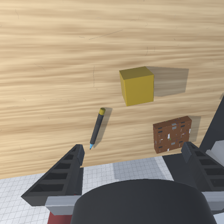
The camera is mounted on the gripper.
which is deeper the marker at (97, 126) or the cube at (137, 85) The marker is further.
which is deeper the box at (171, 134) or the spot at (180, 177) The spot at (180, 177) is further.
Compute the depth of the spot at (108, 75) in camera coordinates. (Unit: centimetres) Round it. Its depth is about 25 cm.
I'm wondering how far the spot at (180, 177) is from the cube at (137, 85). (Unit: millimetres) Estimated: 2599 mm.
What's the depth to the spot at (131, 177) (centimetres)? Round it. It's about 63 cm away.
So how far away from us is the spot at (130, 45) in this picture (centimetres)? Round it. It's 22 cm away.
